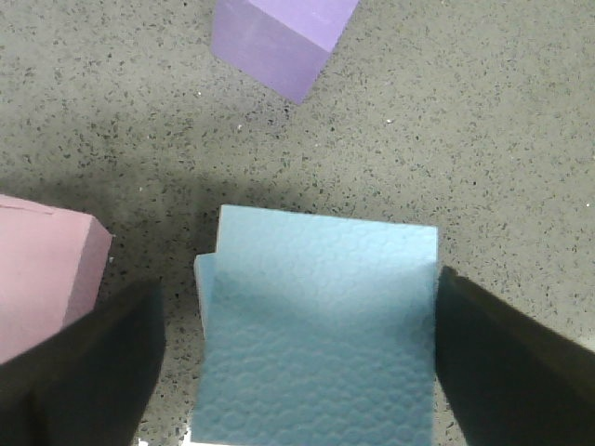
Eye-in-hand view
Farther one, the surface at <488, 359> or the surface at <61, 277>?
The surface at <61, 277>

Farther one, the surface at <93, 114> or the surface at <448, 125>?
The surface at <448, 125>

Farther one, the surface at <284, 291> or the surface at <456, 131>?
The surface at <456, 131>

Has the surface at <309, 92> got more than 60 cm of space between it and the camera?
No

What's the 3D distance the surface at <448, 125> to the surface at <61, 277>, in cm? Roughly is fine.
23 cm

how far between the surface at <309, 92> and the surface at <456, 131>
Report lengths in cm. Roughly is fine.
10 cm

